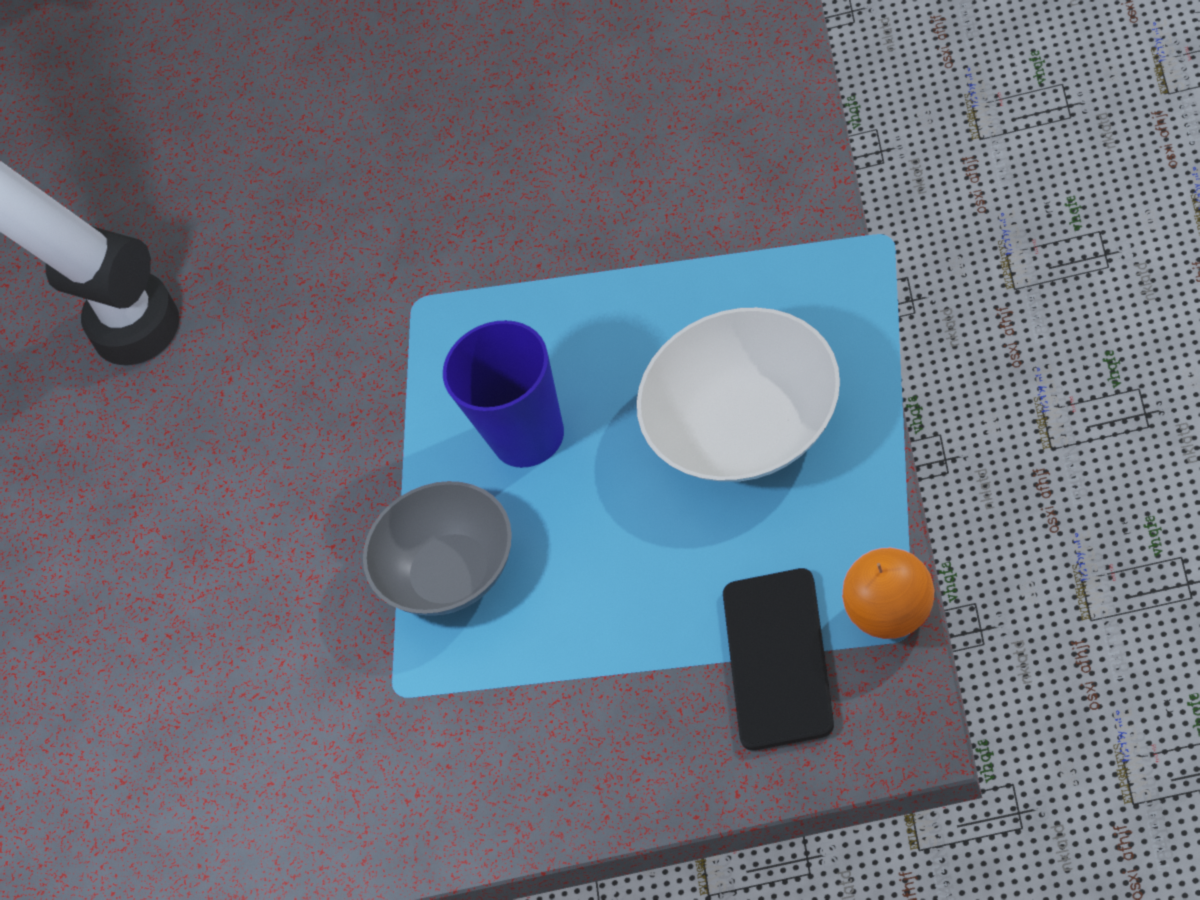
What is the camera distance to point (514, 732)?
2.530m

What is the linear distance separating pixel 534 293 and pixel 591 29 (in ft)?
0.888

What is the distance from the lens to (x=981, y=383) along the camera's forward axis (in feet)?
12.233

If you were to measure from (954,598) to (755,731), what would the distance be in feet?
3.767

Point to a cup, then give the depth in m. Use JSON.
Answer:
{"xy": [507, 391], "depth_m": 2.669}

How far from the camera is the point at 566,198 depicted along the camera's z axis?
2.794 metres

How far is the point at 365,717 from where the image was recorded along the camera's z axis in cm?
256.8

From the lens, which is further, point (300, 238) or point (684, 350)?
point (300, 238)

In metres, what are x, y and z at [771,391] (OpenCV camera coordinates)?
(0.131, -0.045, 2.636)

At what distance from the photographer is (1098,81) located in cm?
391.6

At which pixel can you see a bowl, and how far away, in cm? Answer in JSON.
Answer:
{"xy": [738, 394], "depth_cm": 264.2}

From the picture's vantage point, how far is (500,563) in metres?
2.591

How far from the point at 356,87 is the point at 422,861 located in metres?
0.743

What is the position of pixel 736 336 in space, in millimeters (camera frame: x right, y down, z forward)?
(105, -87, 2646)

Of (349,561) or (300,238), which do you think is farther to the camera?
(300,238)

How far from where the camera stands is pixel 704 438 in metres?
2.627

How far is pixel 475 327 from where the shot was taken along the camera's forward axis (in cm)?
261.7

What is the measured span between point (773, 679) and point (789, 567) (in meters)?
0.100

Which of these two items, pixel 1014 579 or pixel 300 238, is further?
pixel 1014 579
